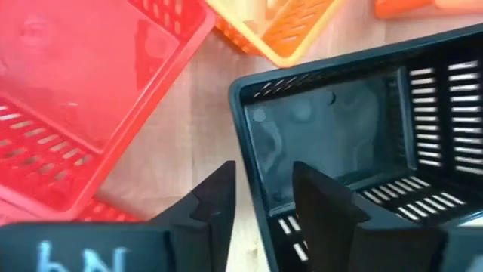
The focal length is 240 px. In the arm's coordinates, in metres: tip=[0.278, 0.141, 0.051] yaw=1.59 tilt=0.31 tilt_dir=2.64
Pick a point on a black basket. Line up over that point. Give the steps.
Black basket: pixel (354, 143)
Going straight down, the gripper lands at: (239, 154)
Offset right in the picture ~ 0.092 m
Offset up in the picture ~ 0.006 m
Picture right, in the arm's axes = (cos(yaw), sin(yaw)) = (cos(1.59), sin(1.59)) = (-0.019, 1.000)
Picture up, in the arm's axes = (-sin(yaw), cos(yaw)) = (-1.000, -0.019)
Move = offset right * picture right + offset up * picture up = 0.092 * (-0.019, 1.000) + 0.006 * (-1.000, -0.019) = (-0.008, 0.092) m
Target = tip + move = (0.278, 0.141) + (-0.008, 0.092) = (0.270, 0.233) m
Length of the move = sqrt((-0.008)**2 + 0.092**2) = 0.092 m
Lined up already (within 0.02 m)? 0.092 >= 0.02, so no
